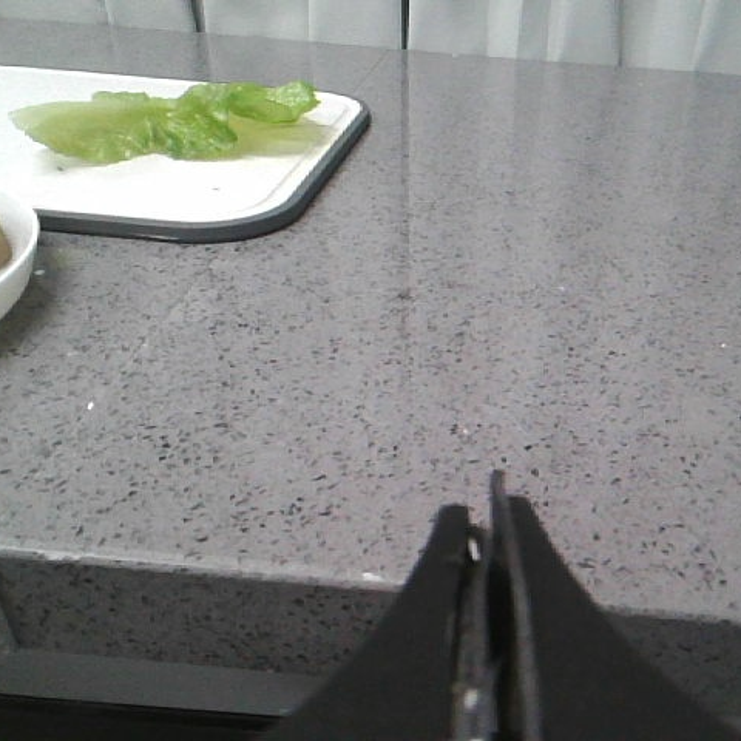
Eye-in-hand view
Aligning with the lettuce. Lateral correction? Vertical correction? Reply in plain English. Adjust 17.6 centimeters to the left and 4.2 centimeters up.
